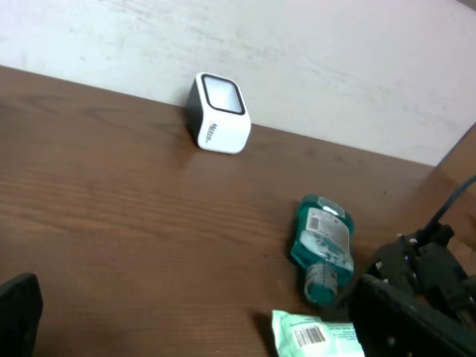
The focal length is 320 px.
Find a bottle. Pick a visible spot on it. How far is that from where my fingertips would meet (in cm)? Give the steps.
Where the fingertips would meet: at (190, 293), depth: about 9.5 cm
Bottle: at (320, 251), depth: about 35.1 cm
Forward = object depth - fingertip depth = 35.1 - 9.5 = 25.6 cm
Right of the fingertips: about 14.0 cm
Down from the fingertips: about 4.5 cm
Total distance = sqrt(forward^2 + right^2 + down^2) = sqrt(25.6^2 + 14.0^2 + 4.5^2) = 29.5 cm
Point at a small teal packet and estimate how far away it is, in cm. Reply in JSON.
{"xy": [308, 337], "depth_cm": 26.8}
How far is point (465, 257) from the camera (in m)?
0.543
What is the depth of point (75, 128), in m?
0.433
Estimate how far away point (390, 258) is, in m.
0.256
